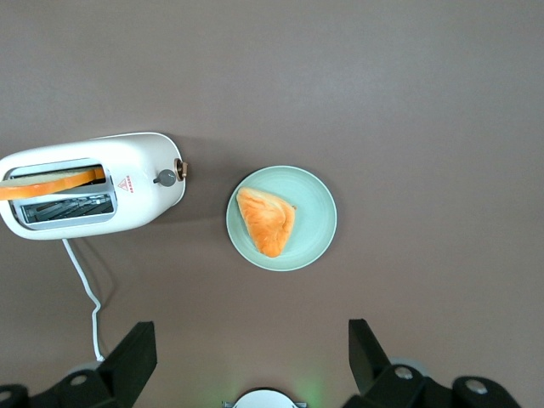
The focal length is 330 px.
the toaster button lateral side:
Left
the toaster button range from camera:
55.0 centimeters
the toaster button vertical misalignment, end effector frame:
Up: 6.0 centimeters
